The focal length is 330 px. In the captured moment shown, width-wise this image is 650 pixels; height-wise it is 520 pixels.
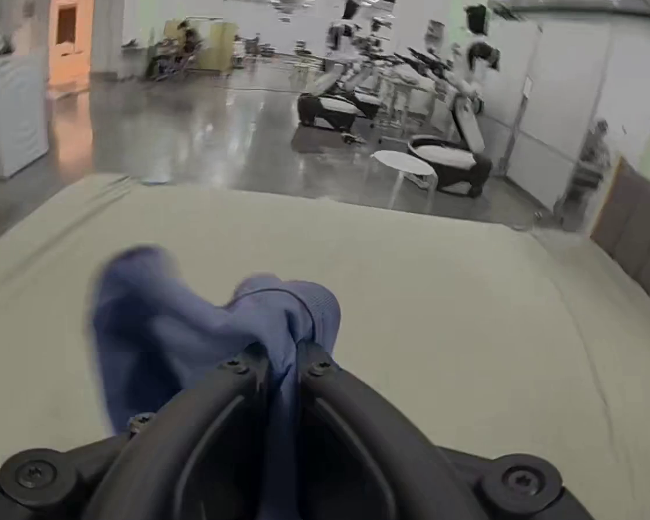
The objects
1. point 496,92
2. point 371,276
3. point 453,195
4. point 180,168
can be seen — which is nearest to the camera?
point 371,276

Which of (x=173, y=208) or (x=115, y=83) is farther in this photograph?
(x=115, y=83)

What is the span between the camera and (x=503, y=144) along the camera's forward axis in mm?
3254

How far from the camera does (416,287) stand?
72.2 cm

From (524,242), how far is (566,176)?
2.069 meters

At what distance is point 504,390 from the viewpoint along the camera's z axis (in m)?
0.508

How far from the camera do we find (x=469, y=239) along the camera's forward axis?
0.976 meters

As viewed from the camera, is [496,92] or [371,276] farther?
[496,92]

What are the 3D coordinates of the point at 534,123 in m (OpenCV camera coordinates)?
(2.158, -1.262, 2.707)

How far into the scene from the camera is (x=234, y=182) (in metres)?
2.180

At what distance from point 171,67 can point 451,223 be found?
6787 mm

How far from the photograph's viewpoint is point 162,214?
0.764 metres

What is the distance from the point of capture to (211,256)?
2.212 feet

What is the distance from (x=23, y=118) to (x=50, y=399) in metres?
2.357

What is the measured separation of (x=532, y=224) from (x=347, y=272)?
2.386 m

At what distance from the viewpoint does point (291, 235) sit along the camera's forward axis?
31.79 inches

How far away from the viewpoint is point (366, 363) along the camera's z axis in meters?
0.527

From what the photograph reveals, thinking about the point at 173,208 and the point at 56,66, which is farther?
the point at 56,66

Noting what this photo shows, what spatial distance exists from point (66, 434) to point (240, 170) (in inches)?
90.59

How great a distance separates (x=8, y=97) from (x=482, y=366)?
2698mm

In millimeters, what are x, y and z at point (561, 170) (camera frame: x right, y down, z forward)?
(2153, -694, 2422)

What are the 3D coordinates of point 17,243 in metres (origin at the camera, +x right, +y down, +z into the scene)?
(-0.700, -0.004, 0.533)

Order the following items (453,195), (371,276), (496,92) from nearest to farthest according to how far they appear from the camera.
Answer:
(371,276) → (453,195) → (496,92)
